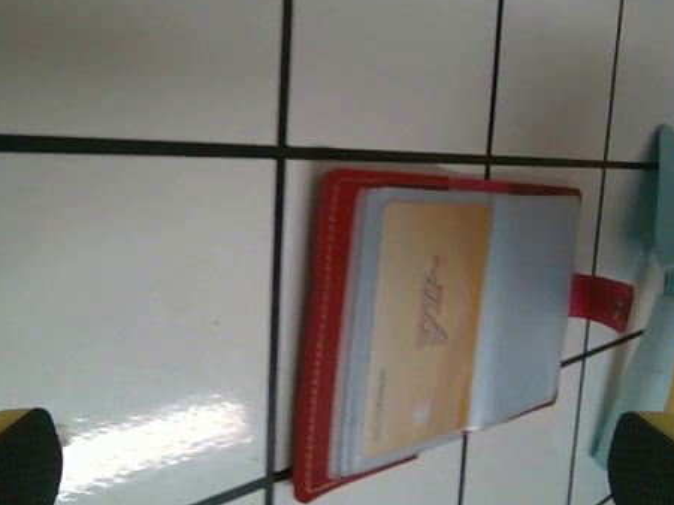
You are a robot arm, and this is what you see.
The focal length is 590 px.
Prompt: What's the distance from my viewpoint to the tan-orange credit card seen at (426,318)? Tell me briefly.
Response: Around 20.7 centimetres.

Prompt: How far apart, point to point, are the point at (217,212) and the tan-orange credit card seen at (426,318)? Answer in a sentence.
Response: It comes to 8.7 centimetres.

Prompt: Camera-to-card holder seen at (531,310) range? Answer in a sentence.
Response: I'd estimate 25.0 centimetres.

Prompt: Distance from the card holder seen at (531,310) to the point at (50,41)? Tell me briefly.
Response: Around 20.4 centimetres, point to point.

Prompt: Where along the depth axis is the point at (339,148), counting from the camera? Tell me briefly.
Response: Looks like 18.1 centimetres.

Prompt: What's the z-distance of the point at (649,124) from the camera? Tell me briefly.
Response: Close to 32.3 centimetres.

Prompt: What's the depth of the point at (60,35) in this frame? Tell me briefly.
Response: Close to 12.3 centimetres.

